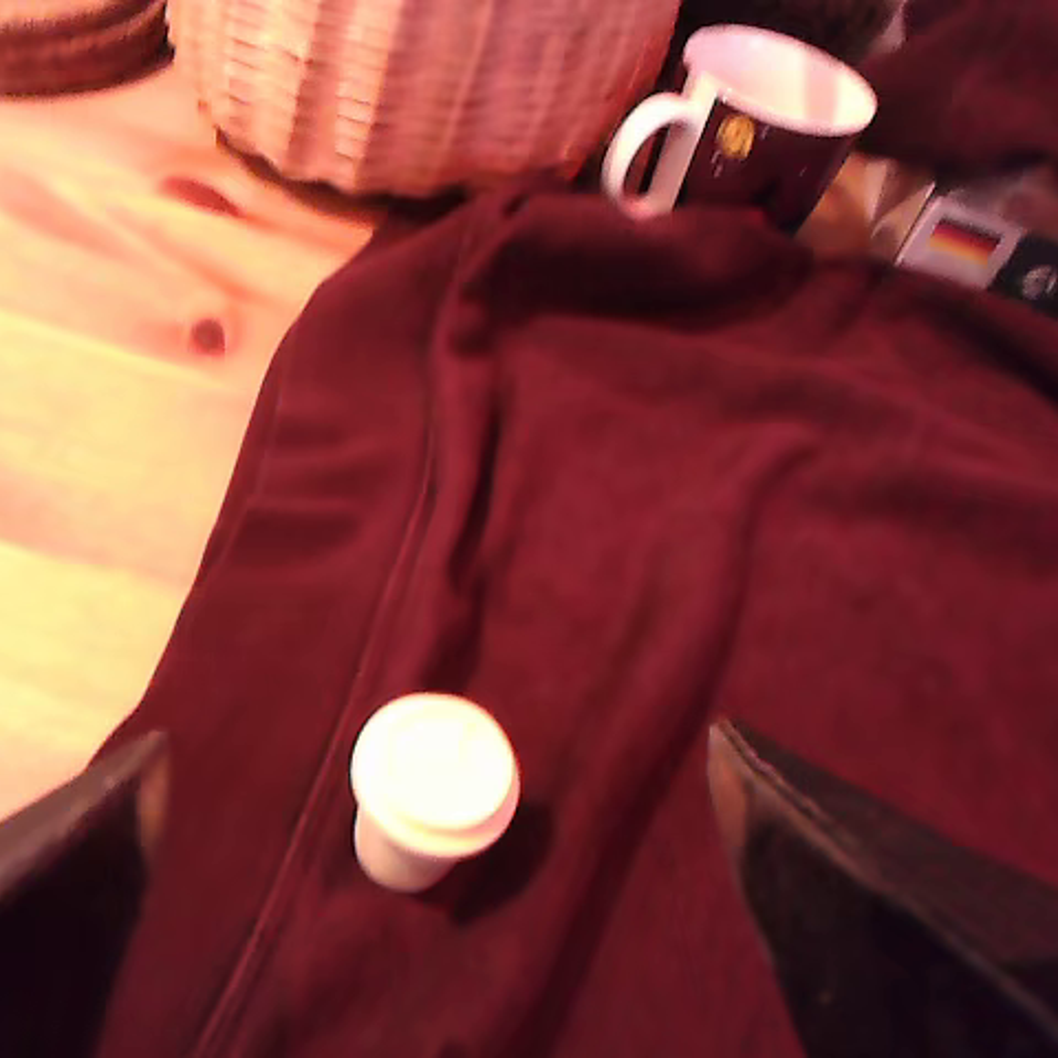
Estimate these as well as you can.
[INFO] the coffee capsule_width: 1.4 inches.
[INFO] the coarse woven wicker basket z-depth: 15.2 inches.
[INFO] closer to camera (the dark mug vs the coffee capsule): The coffee capsule.
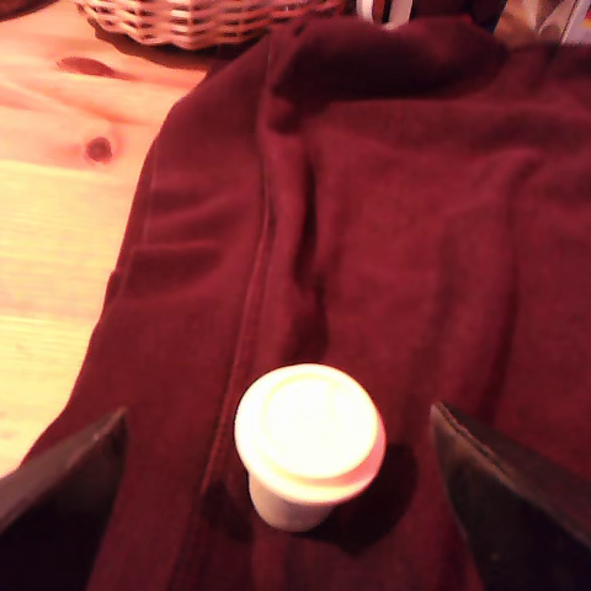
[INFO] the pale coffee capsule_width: 1.4 inches.
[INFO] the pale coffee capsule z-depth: 5.2 inches.
